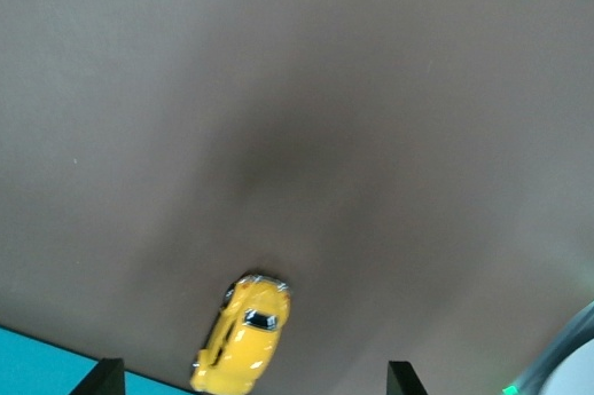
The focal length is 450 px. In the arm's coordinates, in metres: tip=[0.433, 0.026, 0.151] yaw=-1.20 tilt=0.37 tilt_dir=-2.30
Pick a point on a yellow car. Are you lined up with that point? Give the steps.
Yellow car: at (240, 346)
Spot straight below the gripper: (229, 200)
Error right in the picture ≈ -0.002 m
Error up in the picture ≈ -0.097 m
Picture right, in the arm's axes = (cos(yaw), sin(yaw)) = (cos(-1.20), sin(-1.20)) = (0.362, -0.932)
Picture up, in the arm's axes = (-sin(yaw), cos(yaw)) = (0.932, 0.362)
Move = error right × picture right + error up × picture up = -0.002 × (0.362, -0.932) + (-0.097) × (0.932, 0.362) = (-0.091, -0.033) m
Target = tip + move = (0.433, 0.026) + (-0.091, -0.033) = (0.342, -0.007) m
Length of the move = √((-0.091)² + (-0.033)²) = 0.097 m
Lined up (within 0.02 m)? 0.097 ≥ 0.02, so no
